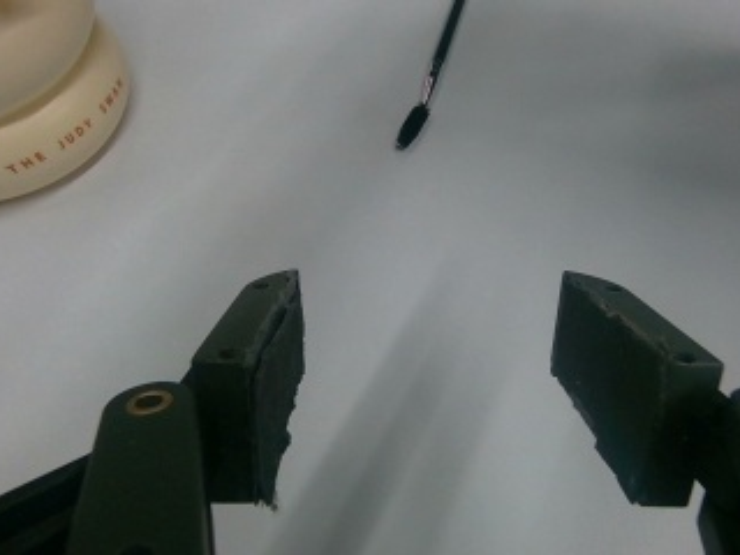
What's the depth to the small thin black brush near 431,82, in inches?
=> Roughly 9.2 inches.
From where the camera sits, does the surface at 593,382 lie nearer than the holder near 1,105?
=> yep
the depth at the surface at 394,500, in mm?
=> It's about 150 millimetres away.
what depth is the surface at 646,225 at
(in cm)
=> It's about 20.3 centimetres away.
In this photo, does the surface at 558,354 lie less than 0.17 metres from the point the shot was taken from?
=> yep
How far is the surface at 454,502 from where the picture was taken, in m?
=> It's about 0.150 metres away.
